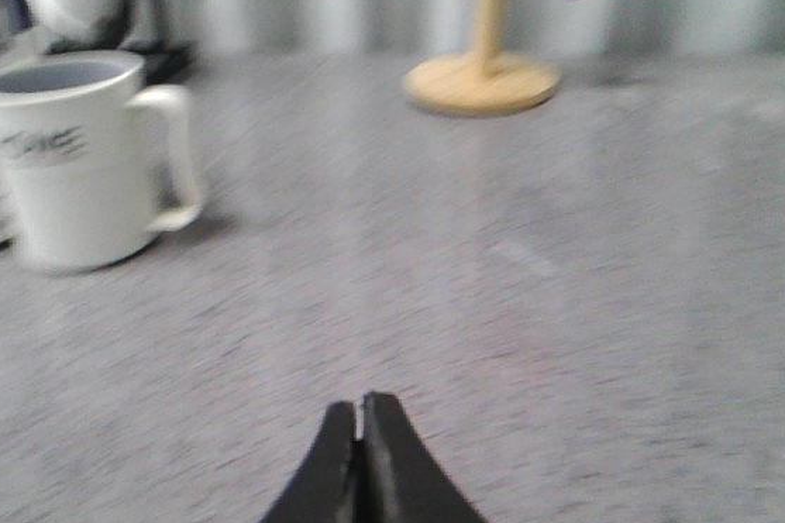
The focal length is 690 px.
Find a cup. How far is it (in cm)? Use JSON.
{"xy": [61, 127], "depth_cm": 33.9}
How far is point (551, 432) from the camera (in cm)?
26.2
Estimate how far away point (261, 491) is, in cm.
24.3
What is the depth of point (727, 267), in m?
0.357
